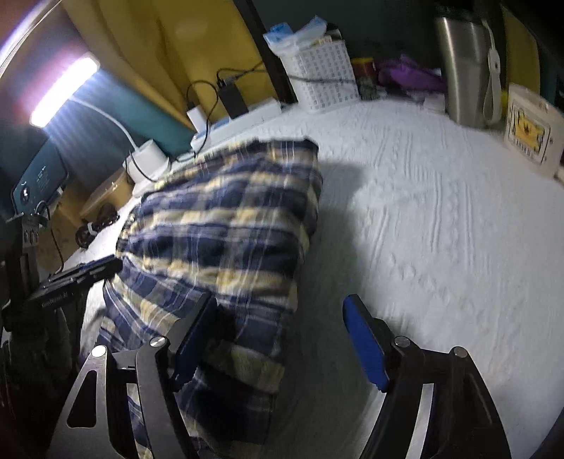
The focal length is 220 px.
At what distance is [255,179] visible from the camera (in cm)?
17.0

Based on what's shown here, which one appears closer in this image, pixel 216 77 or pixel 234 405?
pixel 234 405

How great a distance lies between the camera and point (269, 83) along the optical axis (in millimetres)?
352

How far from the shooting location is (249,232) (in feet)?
0.458

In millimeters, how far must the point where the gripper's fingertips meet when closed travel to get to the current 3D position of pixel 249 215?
62

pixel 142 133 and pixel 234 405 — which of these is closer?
pixel 234 405

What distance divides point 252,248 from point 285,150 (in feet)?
0.336

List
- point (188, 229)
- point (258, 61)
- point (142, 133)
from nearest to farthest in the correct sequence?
point (188, 229), point (258, 61), point (142, 133)

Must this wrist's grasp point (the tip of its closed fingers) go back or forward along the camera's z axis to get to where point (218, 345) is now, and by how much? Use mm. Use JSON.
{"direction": "back", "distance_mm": 31}

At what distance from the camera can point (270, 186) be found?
162mm

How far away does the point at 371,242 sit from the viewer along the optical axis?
0.149 metres

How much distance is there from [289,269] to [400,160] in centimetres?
16.4

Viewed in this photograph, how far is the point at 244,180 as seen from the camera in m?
0.170

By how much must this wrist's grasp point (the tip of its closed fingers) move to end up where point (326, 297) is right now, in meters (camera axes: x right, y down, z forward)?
(0.029, 0.000, 0.009)

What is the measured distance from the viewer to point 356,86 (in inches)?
10.80

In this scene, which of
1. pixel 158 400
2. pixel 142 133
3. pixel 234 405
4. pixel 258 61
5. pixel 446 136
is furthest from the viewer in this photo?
pixel 142 133

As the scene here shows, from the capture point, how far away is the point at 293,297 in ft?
0.396

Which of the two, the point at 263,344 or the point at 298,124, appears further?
the point at 298,124

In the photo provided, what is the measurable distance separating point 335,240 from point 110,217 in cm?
45.6

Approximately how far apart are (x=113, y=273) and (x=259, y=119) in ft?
1.150

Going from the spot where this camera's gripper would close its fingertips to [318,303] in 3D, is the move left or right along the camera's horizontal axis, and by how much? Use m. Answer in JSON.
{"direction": "right", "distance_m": 0.024}

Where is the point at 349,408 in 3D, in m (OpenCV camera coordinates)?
(0.039, 0.094, 0.091)

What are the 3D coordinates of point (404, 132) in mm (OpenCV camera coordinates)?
(151, -133, 209)

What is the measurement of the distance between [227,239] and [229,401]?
99 millimetres

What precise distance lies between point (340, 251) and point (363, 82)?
306 millimetres

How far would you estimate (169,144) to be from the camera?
39.1 cm

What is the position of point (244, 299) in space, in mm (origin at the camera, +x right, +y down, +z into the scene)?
(-20, 31, 115)
